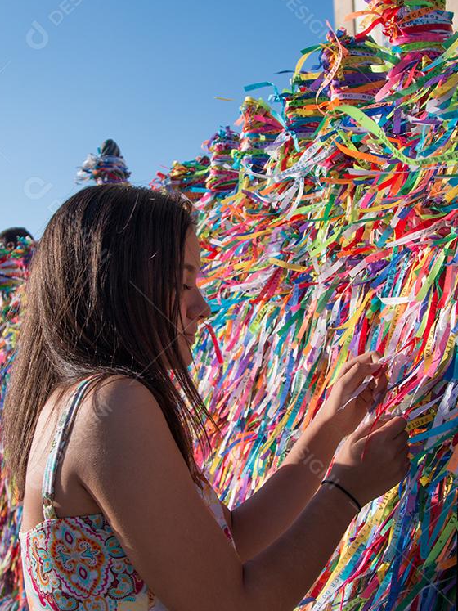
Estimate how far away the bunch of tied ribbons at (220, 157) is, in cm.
238.1
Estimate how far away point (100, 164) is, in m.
3.479
